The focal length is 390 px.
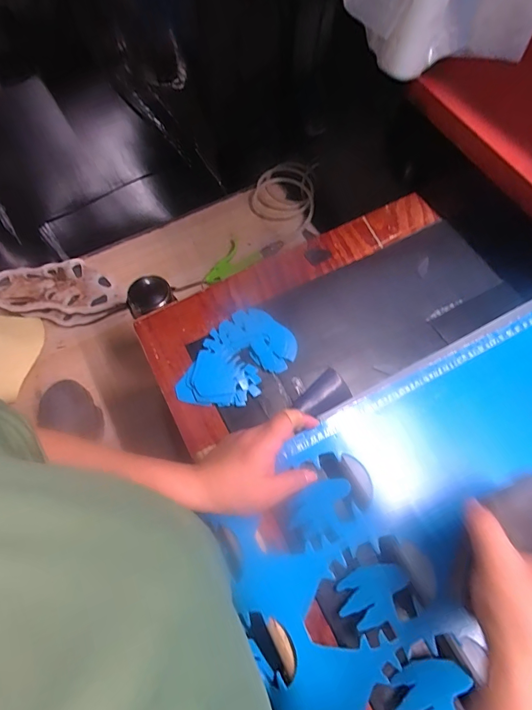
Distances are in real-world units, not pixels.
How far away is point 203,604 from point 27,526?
5.37 inches

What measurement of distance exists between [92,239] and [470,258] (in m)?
0.984

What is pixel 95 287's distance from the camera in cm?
78.2

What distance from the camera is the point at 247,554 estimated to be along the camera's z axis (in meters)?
0.383

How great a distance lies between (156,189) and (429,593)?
1200 mm

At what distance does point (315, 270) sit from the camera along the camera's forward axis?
21.42 inches

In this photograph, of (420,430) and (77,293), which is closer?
(420,430)

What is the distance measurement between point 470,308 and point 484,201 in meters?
0.160

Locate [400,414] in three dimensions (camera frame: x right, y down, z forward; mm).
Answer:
(139, 63, 419)

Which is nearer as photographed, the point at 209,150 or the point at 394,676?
the point at 394,676

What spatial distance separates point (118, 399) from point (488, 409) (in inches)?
24.42

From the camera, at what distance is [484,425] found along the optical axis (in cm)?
42.6

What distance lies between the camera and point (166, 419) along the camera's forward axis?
29.26 inches

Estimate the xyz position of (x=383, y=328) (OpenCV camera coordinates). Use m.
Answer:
(0.144, -0.032, 0.503)

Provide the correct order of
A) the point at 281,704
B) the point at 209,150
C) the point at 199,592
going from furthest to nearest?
1. the point at 209,150
2. the point at 281,704
3. the point at 199,592

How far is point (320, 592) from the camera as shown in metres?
0.384

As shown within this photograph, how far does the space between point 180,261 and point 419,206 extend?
512 mm

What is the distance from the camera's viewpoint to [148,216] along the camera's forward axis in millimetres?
1117

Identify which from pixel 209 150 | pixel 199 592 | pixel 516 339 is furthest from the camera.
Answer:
pixel 209 150

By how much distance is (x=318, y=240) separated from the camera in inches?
22.35

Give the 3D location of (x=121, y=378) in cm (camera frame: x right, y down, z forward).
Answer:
(-29.0, 4.6, 76.6)

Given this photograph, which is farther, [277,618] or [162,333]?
[162,333]

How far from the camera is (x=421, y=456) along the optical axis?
407 millimetres
